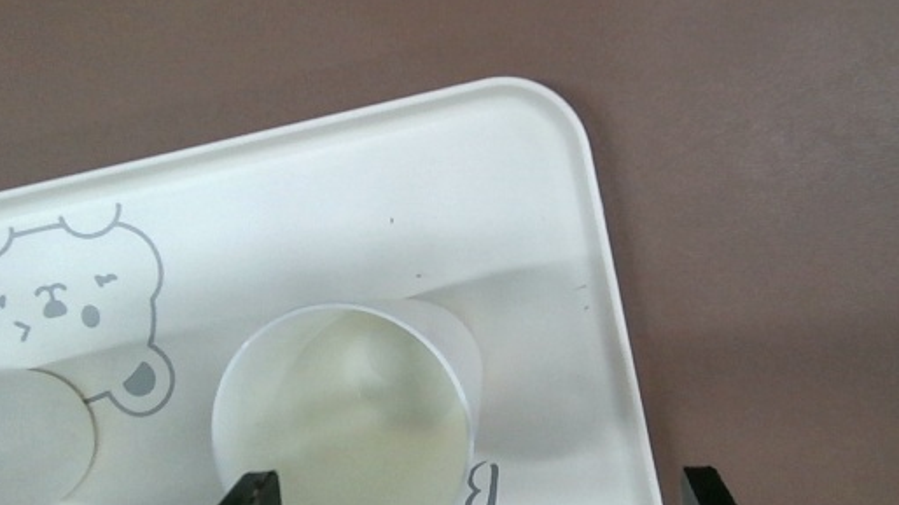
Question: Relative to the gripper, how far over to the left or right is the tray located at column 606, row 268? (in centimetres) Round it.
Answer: Right 4 centimetres

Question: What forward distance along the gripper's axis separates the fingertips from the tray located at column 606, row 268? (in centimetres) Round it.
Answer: 10 centimetres

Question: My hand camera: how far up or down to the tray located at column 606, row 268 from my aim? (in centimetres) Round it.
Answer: Up 4 centimetres

